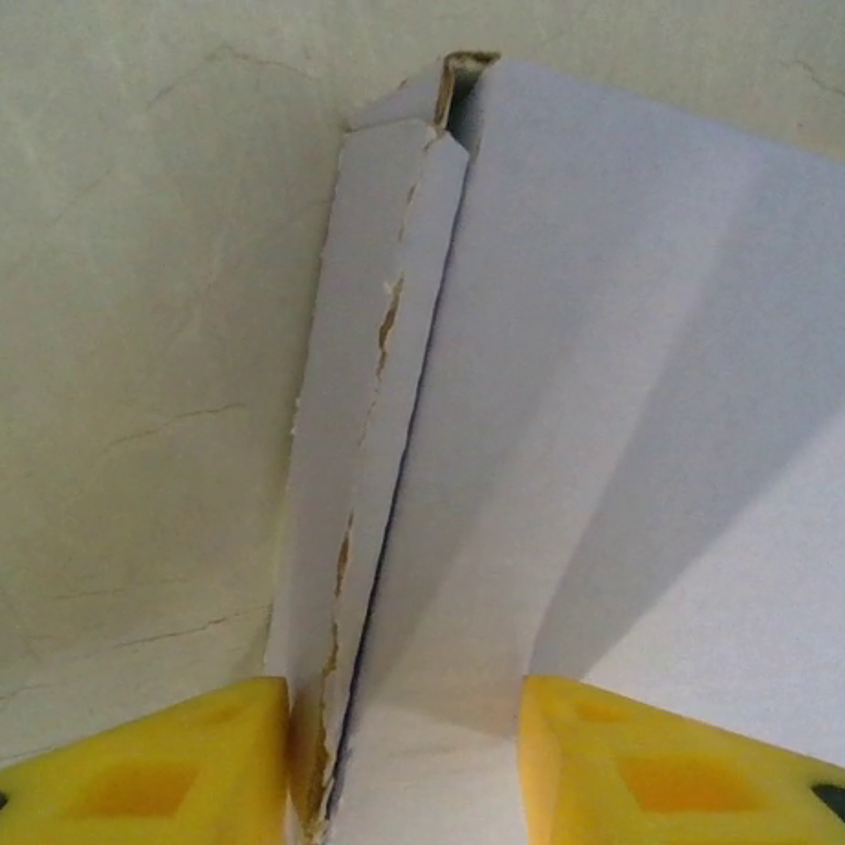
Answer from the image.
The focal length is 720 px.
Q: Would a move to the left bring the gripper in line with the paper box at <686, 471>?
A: no
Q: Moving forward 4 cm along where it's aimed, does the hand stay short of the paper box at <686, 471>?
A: no
